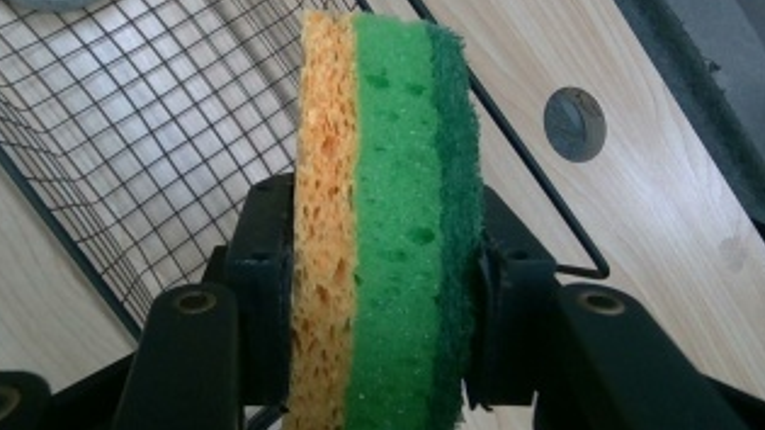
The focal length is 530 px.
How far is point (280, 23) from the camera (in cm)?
28.4
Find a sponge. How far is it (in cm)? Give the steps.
Position in the image: (389, 173)
Edges: (295, 242), (474, 251)
Size in the image = sqrt((474 - 295)**2 + (251 - 242)**2) = 179 px
True size ~ 2.7 cm
Depth = focal length * true size / size in the image = 530 * 2.7 / 179 = 8.0 cm
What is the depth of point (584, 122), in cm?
34.7
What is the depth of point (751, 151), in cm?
122.8
